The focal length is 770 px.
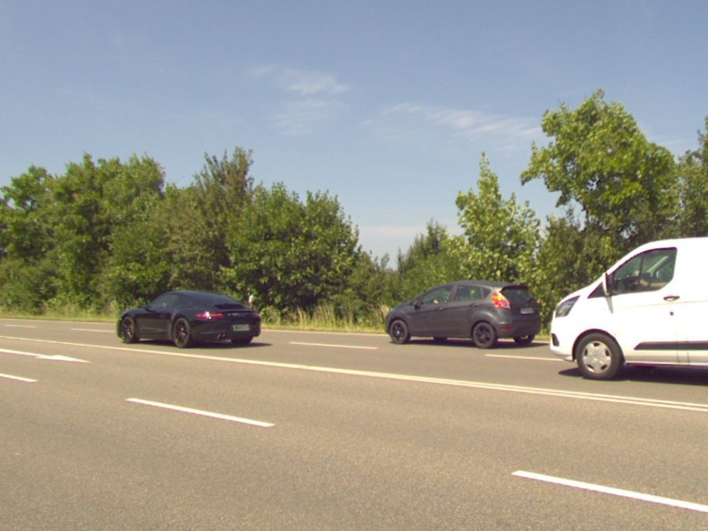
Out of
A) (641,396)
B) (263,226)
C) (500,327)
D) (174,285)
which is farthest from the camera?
(174,285)

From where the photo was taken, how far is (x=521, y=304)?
1574cm

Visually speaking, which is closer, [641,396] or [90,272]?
[641,396]

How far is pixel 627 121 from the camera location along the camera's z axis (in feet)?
74.3

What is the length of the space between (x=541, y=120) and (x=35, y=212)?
39865 mm

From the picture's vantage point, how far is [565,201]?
23788 millimetres

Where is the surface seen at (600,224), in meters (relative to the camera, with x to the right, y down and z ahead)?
(7.71, -1.22, 23.54)

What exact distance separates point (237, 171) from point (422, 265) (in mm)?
11972

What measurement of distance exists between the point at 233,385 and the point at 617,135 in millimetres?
15522

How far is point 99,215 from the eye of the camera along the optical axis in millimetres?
43618

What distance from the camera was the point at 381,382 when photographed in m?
11.5

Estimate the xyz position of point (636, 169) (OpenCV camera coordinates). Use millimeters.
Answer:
(8093, -2672, 21538)

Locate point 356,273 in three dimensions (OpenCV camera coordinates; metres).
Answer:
(0.15, 0.33, 32.07)

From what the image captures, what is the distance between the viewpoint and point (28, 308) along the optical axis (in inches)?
1969

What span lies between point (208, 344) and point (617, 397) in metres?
9.81

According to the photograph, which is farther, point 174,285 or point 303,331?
point 174,285

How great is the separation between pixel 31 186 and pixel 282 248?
93.0 ft

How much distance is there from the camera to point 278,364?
14735 millimetres

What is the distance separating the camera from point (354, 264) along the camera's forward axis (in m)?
34.6

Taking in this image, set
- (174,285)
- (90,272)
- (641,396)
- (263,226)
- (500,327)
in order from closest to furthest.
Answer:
(641,396), (500,327), (263,226), (174,285), (90,272)

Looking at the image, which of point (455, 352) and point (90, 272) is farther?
point (90, 272)

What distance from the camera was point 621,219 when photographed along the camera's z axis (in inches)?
855

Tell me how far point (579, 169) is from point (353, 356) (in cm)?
1077
